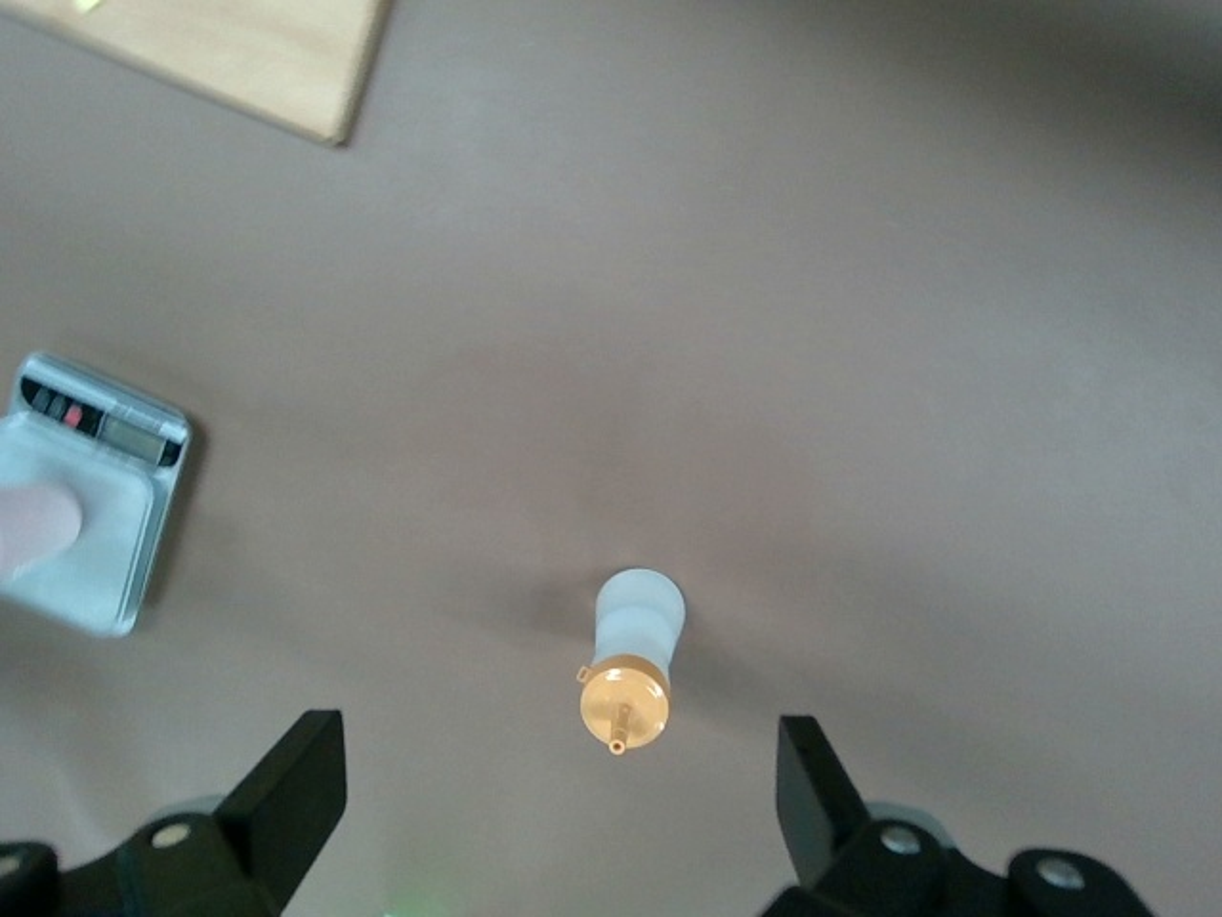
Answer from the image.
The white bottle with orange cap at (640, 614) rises 18 cm from the table.
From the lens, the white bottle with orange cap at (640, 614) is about 52 cm away.
